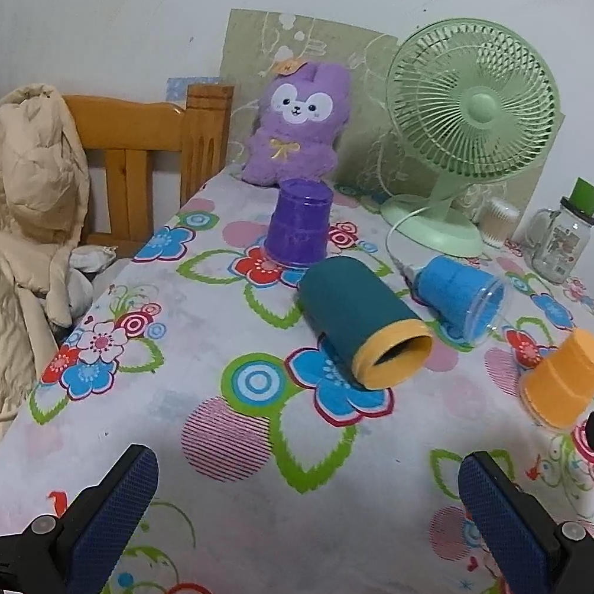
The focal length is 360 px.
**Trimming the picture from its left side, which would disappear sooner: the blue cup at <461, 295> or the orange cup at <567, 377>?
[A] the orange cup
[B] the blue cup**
B

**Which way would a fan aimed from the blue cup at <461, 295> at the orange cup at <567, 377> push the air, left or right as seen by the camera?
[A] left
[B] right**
B

